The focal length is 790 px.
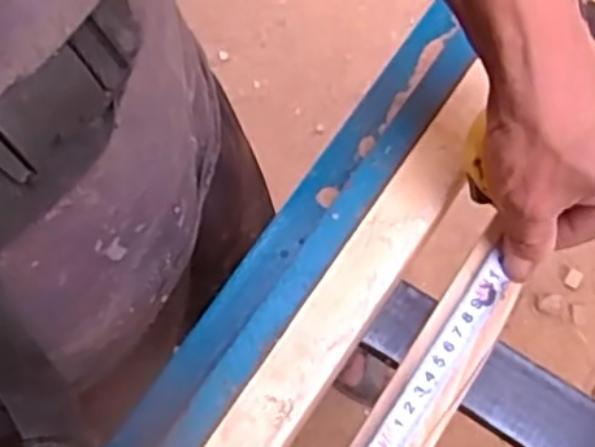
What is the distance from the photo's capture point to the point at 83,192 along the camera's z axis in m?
0.301

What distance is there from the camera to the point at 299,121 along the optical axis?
1.506m

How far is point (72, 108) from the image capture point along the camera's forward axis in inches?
10.97

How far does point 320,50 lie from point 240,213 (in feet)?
3.185

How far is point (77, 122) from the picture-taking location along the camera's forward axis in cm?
28.2

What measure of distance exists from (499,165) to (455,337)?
0.095 m

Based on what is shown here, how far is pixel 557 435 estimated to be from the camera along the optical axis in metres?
0.445

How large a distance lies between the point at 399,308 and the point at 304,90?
1.100m

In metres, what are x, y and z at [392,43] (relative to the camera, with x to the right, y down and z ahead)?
(0.183, -0.331, 1.545)

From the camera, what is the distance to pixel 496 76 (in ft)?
1.217

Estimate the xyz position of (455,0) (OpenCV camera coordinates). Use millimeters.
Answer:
(71, -98, 369)

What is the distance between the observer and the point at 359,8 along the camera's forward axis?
5.185 ft

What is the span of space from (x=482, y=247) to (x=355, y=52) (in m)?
1.138

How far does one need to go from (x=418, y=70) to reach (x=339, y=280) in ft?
0.541

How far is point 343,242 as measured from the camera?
1.448ft

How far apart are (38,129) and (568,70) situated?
0.223 meters

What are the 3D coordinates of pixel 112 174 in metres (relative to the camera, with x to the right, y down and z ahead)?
(-0.071, -0.017, 0.314)

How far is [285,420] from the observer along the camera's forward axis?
1.314 feet

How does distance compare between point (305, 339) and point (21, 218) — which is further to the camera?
point (305, 339)
